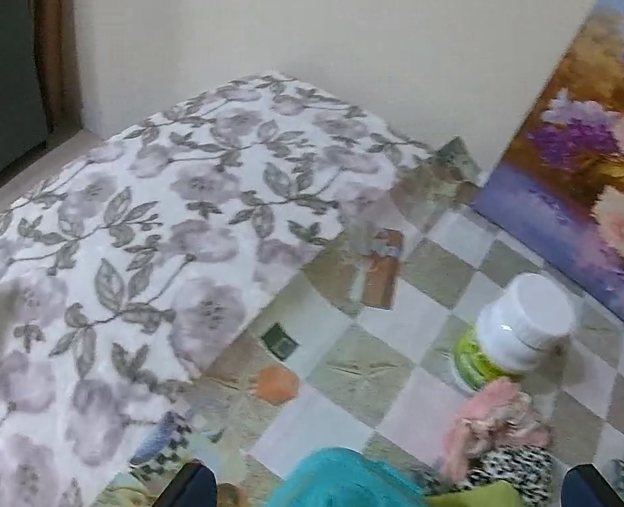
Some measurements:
The estimated depth of the white-capped jar @ 515,334 from the camera is 23.2 cm.
The surface at 517,315 is at a depth of 22.5 cm.
The depth at the surface at 264,281 is 33.7 cm.
